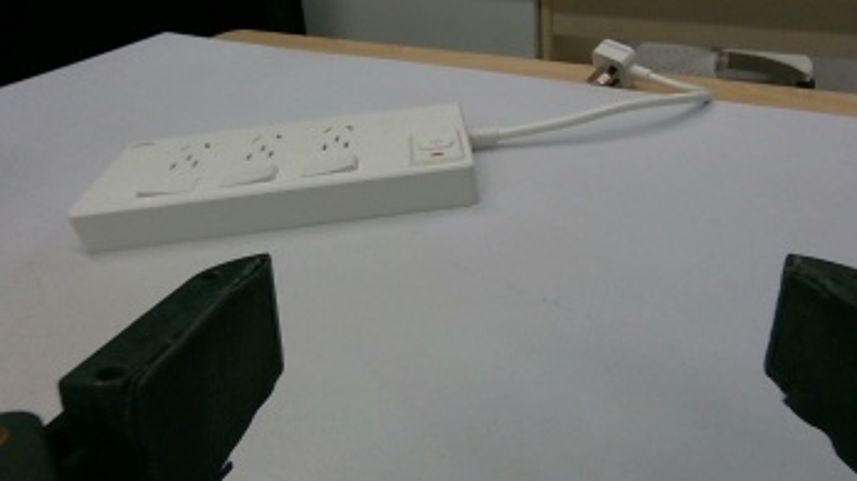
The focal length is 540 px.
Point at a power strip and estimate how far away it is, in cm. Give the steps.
Location: (376, 164)
Edges: (80, 200), (470, 153)
Span in the image = sqrt((470 - 80)^2 + (200 - 153)^2) = 393 px
Physical span ≈ 20.9 cm
Distance = focal length * physical span / span in the image = 540 * 20.9 / 393 = 28.7 cm
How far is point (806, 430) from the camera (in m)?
0.170
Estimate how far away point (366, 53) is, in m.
0.600
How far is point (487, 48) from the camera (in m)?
1.611
